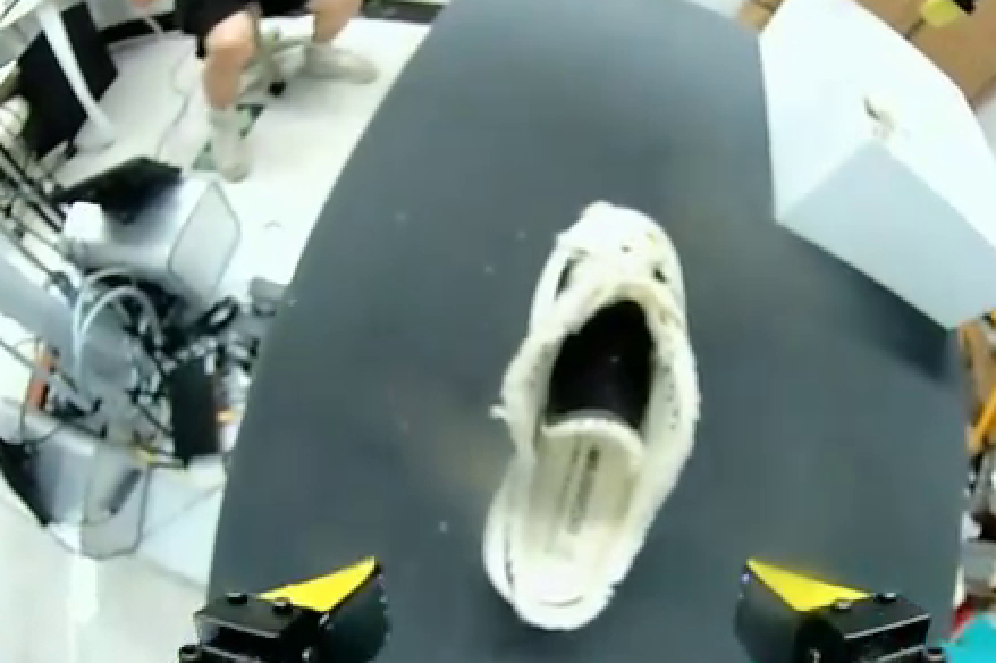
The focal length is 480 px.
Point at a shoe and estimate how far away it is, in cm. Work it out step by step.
Position in the image: (597, 409)
Endpoints: (502, 388), (687, 456)
Size in pixels = √((687 − 502)² + (456 − 388)²) = 197 px
Actual size ≈ 9.3 cm
Distance = focal length × actual size / size in pixels = 480 × 9.3 / 197 = 22.7 cm
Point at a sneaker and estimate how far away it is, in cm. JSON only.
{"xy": [325, 60], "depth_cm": 109.9}
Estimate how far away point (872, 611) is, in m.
0.066
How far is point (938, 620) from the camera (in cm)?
35.7
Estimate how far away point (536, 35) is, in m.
0.394
